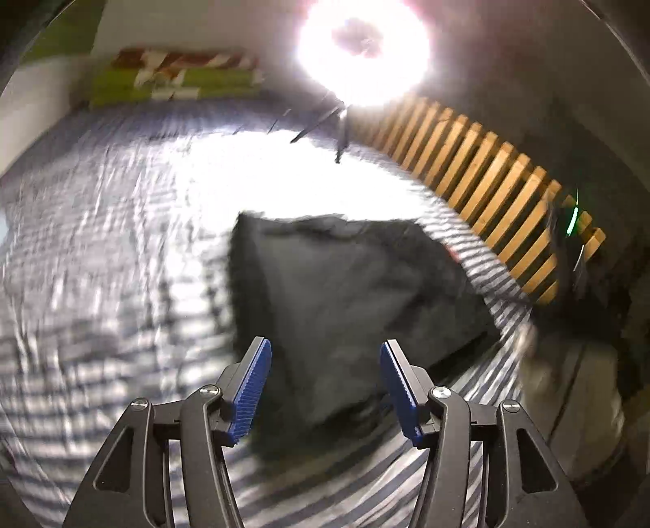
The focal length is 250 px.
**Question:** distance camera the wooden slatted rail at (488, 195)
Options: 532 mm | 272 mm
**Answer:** 532 mm

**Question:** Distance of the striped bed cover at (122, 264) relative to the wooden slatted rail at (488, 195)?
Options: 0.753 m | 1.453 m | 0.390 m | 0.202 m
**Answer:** 0.753 m

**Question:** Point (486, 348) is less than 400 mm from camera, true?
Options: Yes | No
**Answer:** Yes

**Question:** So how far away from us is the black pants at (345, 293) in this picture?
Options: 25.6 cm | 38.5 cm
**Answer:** 25.6 cm

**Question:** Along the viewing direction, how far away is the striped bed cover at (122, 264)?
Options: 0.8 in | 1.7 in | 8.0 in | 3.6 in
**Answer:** 8.0 in

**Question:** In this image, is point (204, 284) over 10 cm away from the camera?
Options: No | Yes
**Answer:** Yes

